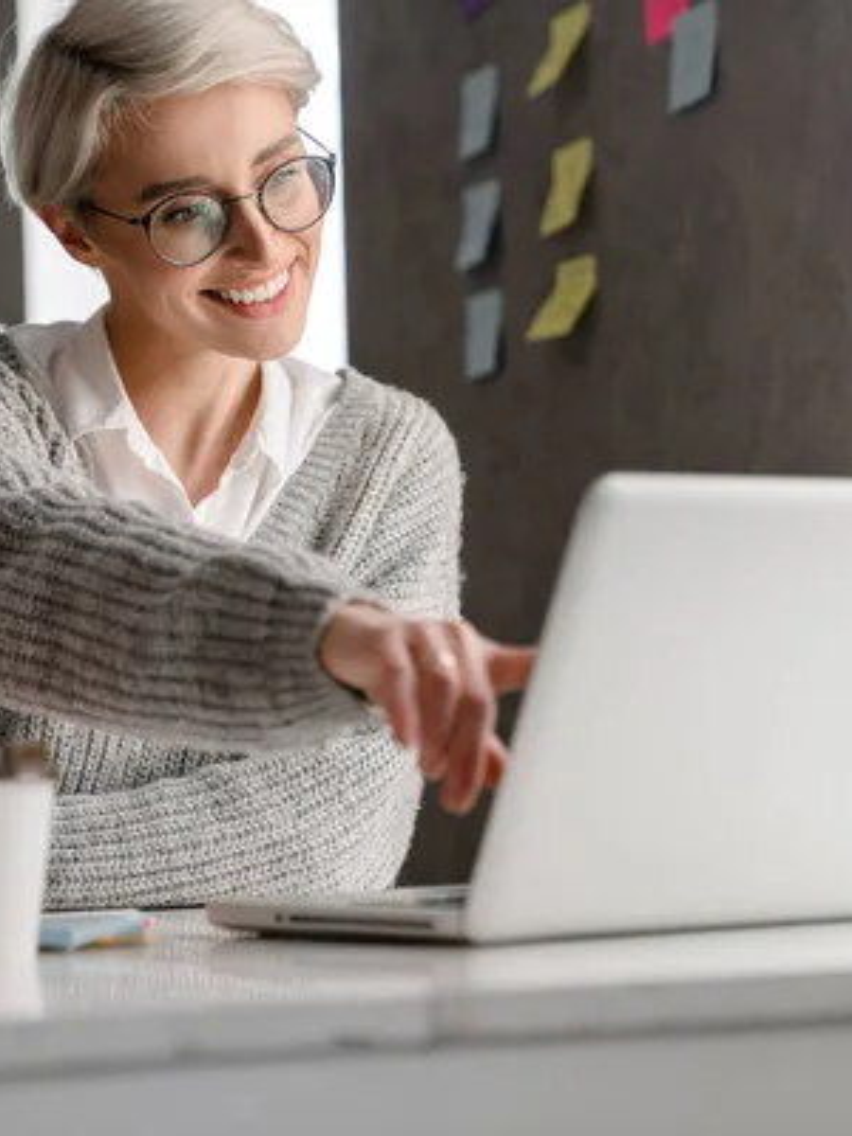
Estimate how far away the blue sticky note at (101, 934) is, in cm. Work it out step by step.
Endpoints: (38, 932), (149, 929)
Actual size ≈ 4.9 cm
Size in pixels = sqrt((149 - 38)^2 + (932 - 929)^2) = 111 px
Focal length ≈ 2420 px
Distance = focal length * actual size / size in pixels = 2420 * 4.9 / 111 = 106.8 cm
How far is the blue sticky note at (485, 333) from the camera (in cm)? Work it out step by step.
Endpoints: (484, 288), (481, 380)
Actual size ≈ 11.4 cm
Size in pixels = sqrt((484 - 481)^2 + (380 - 288)^2) = 92 px
Distance = focal length * actual size / size in pixels = 2420 * 11.4 / 92 = 299.9 cm
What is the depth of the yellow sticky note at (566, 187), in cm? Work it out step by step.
Endpoints: (575, 139), (560, 232)
Actual size ≈ 10.9 cm
Size in pixels = sqrt((575 - 560)^2 + (232 - 139)^2) = 94 px
Distance = focal length * actual size / size in pixels = 2420 * 10.9 / 94 = 280.6 cm
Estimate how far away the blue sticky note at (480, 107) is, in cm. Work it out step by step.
Endpoints: (479, 67), (476, 157)
Actual size ≈ 11.2 cm
Size in pixels = sqrt((479 - 476)^2 + (157 - 67)^2) = 90 px
Distance = focal length * actual size / size in pixels = 2420 * 11.2 / 90 = 301.2 cm
